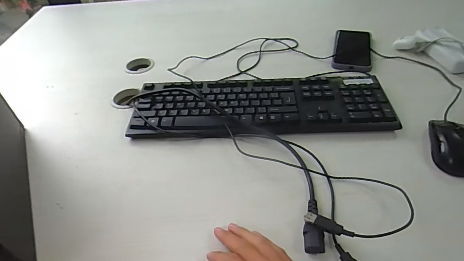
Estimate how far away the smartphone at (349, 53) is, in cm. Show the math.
Edges: (351, 30), (351, 70)
Actual size across the view ≈ 8.9 cm
Apparent size = 70 - 30 = 40 px
Focal length ≈ 300 px
Depth = focal length × actual size / apparent size = 300 × 8.9 / 40 = 66.8 cm
